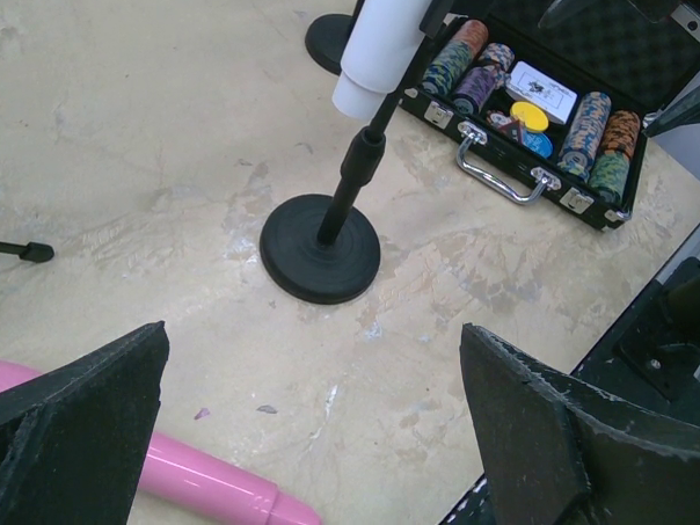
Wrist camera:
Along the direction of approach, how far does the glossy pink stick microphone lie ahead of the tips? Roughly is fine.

18 millimetres

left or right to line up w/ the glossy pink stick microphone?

left

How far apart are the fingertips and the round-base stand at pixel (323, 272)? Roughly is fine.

281 millimetres

